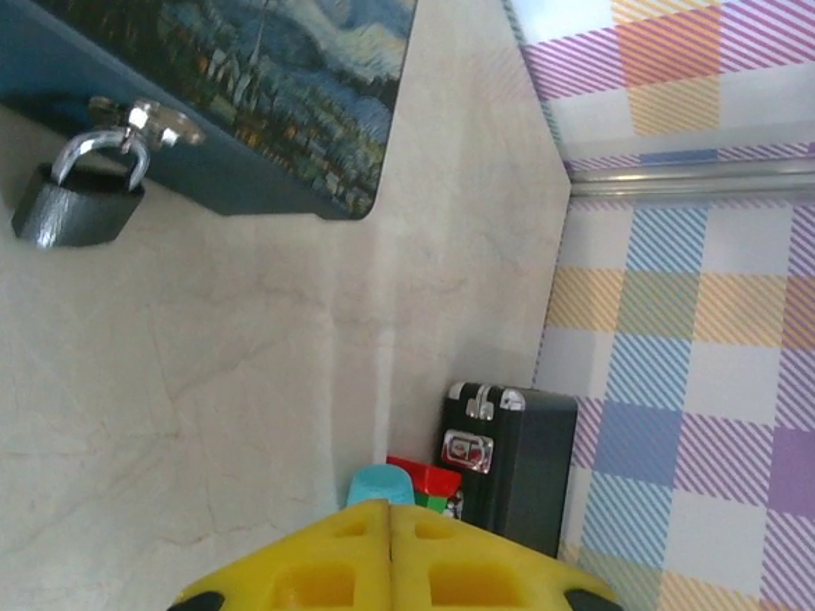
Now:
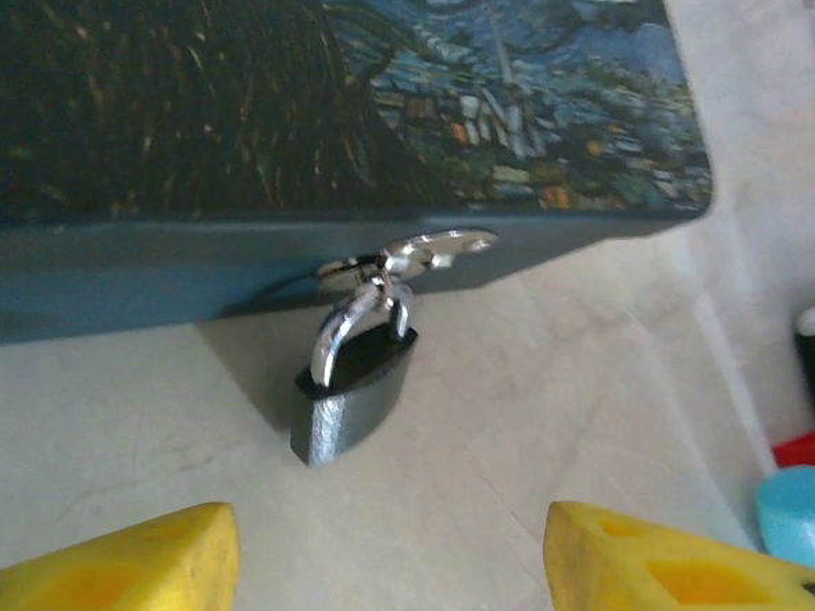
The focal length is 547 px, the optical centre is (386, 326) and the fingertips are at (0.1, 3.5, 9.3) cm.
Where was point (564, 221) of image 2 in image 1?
[248, 152]
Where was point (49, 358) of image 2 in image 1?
out of view
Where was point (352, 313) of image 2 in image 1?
[98, 137]
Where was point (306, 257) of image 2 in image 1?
[82, 77]
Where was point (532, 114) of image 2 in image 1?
[259, 87]
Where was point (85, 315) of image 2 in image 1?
out of view
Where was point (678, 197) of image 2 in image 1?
[337, 195]
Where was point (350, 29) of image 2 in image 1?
out of view
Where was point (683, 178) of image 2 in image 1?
[349, 190]
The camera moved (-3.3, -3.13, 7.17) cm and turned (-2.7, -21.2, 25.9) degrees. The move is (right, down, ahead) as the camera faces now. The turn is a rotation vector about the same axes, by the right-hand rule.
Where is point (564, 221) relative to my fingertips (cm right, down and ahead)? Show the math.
In image 1: (248, 152)
Lens distortion: small
Without the rotation = (248, 152) rotated by (2.7, 21.2, -25.9) degrees = (381, 164)
Disparity in x = 381 - 564 = -183 px
Pixels from centre = 381 - 386 = -5 px
Depth = (focal length · move right - pixels from centre · move ahead) / disparity = (547 · (-3.3) - (-5) · 7.17) / (-183) = (-1805.1 - (-35.85)) / (-183) = -1769.25 / (-183) = 9.7 cm
Right of the camera = (x - centre x) · depth / focal length = (564 - 386) · 9.7 / 547 = 3.2 cm
Down from the camera = (y - centre y) · depth / focal length = (221 - 326) · 9.7 / 547 = -1.9 cm
From the fingertips = (right, down, depth) - fingertips = (3.2, -1.9, 9.7) - (0.1, 3.5, 9.3) = (3.1, -5.4, 0.4) cm
If I closed now, would that point be between the fingertips? no
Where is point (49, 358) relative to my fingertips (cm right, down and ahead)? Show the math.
In image 1: out of view, so can't triangulate
Estimated depth ≈ 11.0 cm
Right of the camera = (x - centre x) · depth / focal length = (49 - 386) · 11.0 / 547 = -6.8 cm
Down from the camera = (y - centre y) · depth / focal length = (358 - 326) · 11.0 / 547 = 0.6 cm
From the fingertips = (right, down, depth) - fingertips = (-6.8, 0.6, 11.0) - (0.1, 3.5, 9.3) = (-6.9, -2.9, 1.7) cm
If I closed now, would that point be between the fingertips? no
